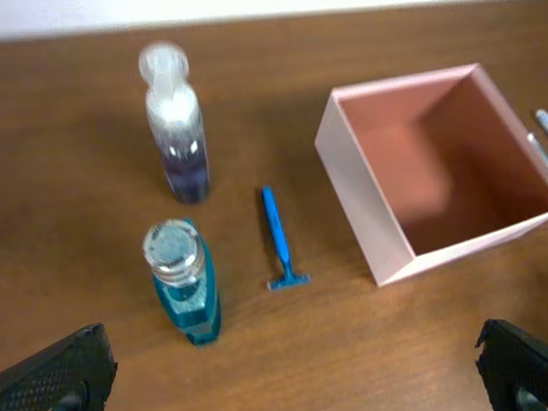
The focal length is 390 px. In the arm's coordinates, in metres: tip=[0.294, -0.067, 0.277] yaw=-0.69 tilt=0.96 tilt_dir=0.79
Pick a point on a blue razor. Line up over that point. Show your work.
Blue razor: at (292, 278)
Where the gripper would land: (256, 394)
Gap right in the picture ≈ 0.029 m
Gap up in the picture ≈ 0.106 m
Picture right, in the arm's axes = (cos(yaw), sin(yaw)) = (cos(-0.69), sin(-0.69)) = (0.771, -0.637)
Picture up, in the arm's axes = (-sin(yaw), cos(yaw)) = (0.637, 0.771)
Move = gap right × picture right + gap up × picture up = 0.029 × (0.771, -0.637) + 0.106 × (0.637, 0.771) = (0.090, 0.063) m
Target = tip + move = (0.294, -0.067) + (0.090, 0.063) = (0.384, -0.004) m
Distance to move = √(0.090² + 0.063²) = 0.110 m
Lined up before moving (within 0.02 m)? 0.110 ≥ 0.02, so no
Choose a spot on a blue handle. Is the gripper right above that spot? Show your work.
Blue handle: at (271, 211)
Where the gripper would land: (256, 394)
Gap right in the picture ≈ 0.003 m
Gap up in the picture ≈ 0.175 m
Picture right, in the arm's axes = (cos(yaw), sin(yaw)) = (cos(-0.69), sin(-0.69)) = (0.771, -0.637)
Picture up, in the arm's axes = (-sin(yaw), cos(yaw)) = (0.637, 0.771)
Move = gap right × picture right + gap up × picture up = 0.003 × (0.771, -0.637) + 0.175 × (0.637, 0.771) = (0.114, 0.133) m
Target = tip + move = (0.294, -0.067) + (0.114, 0.133) = (0.408, 0.066) m
Distance to move = √(0.114² + 0.133²) = 0.175 m
Lined up (within 0.02 m)? 0.175 ≥ 0.02, so no
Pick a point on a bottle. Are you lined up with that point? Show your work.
Bottle: at (174, 115)
Where the gripper would land: (256, 394)
Gap right in the picture ≈ -0.084 m
Gap up in the picture ≈ 0.195 m
Picture right, in the arm's axes = (cos(yaw), sin(yaw)) = (cos(-0.69), sin(-0.69)) = (0.771, -0.637)
Picture up, in the arm's axes = (-sin(yaw), cos(yaw)) = (0.637, 0.771)
Move = gap right × picture right + gap up × picture up = -0.084 × (0.771, -0.637) + 0.195 × (0.637, 0.771) = (0.059, 0.204) m
Target = tip + move = (0.294, -0.067) + (0.059, 0.204) = (0.353, 0.137) m
Distance to move = √(0.059² + 0.204²) = 0.212 m
Lined up (within 0.02 m)? 0.212 ≥ 0.02, so no
